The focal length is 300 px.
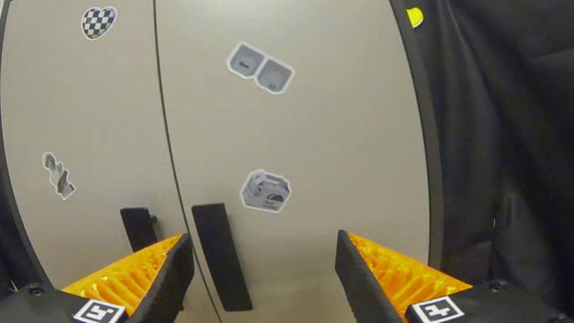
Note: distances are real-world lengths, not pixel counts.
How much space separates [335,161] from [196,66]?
0.462ft

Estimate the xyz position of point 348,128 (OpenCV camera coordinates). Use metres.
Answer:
(0.051, -0.030, 0.234)

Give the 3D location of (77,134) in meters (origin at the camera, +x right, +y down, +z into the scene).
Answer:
(-0.185, -0.019, 0.212)

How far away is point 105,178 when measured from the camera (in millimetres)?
220

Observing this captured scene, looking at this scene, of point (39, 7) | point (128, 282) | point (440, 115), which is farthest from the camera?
point (440, 115)

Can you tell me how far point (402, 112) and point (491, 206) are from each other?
75.8 centimetres

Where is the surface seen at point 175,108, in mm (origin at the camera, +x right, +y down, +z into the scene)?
(-88, -45, 215)

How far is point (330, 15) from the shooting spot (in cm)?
21.6

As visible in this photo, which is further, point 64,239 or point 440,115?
point 440,115

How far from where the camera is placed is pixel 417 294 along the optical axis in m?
0.09

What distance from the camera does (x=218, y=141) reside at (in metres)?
0.22

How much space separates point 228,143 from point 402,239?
0.19m

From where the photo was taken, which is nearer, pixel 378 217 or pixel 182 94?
pixel 182 94

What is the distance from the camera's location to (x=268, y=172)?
23.1 cm

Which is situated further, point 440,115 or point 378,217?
point 440,115

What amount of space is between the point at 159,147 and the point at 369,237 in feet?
0.66

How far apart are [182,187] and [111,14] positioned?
7.36 inches

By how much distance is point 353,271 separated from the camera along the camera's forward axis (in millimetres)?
129

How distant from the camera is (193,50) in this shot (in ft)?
0.69

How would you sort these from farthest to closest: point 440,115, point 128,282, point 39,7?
point 440,115
point 39,7
point 128,282

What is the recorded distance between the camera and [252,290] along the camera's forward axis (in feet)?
0.82

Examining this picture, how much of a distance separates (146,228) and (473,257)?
1.00m

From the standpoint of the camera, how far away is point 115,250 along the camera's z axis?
0.23 m
